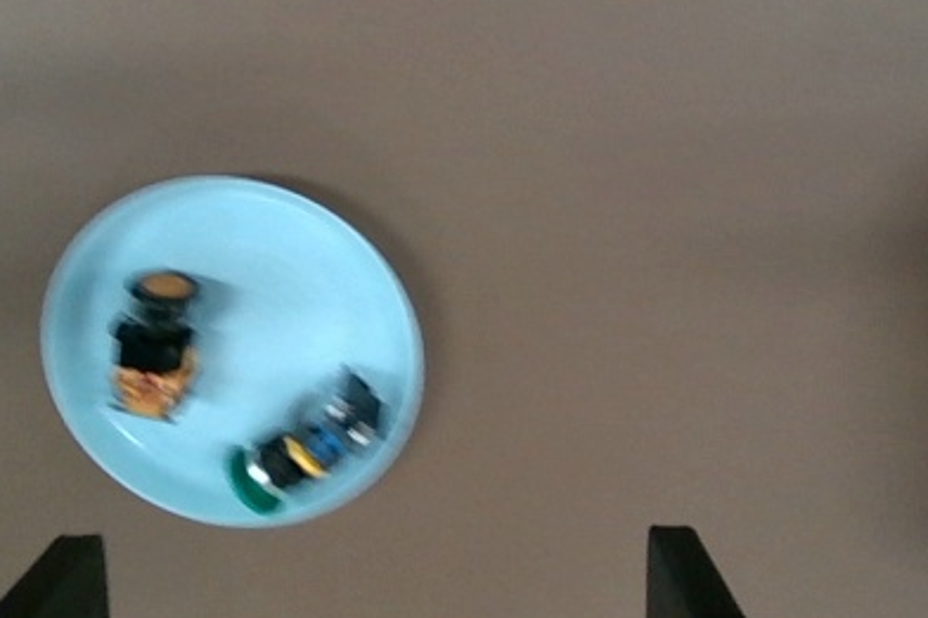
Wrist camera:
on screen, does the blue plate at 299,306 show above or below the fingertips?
above

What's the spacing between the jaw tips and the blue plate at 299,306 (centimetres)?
30.1 centimetres

